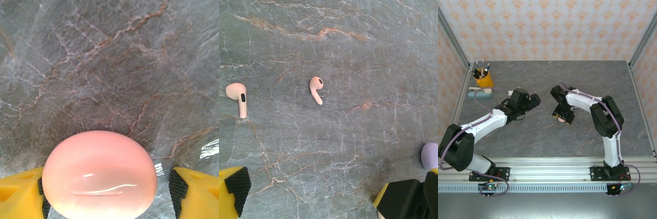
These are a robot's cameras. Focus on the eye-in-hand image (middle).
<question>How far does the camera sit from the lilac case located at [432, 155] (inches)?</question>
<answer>11.5 in</answer>
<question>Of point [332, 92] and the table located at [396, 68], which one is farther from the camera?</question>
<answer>the table located at [396, 68]</answer>
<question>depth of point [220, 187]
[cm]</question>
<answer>7.3 cm</answer>
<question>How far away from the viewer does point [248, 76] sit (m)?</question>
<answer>0.180 m</answer>
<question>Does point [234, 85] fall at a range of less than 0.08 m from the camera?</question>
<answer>no</answer>
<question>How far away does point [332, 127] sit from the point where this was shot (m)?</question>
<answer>0.223 m</answer>
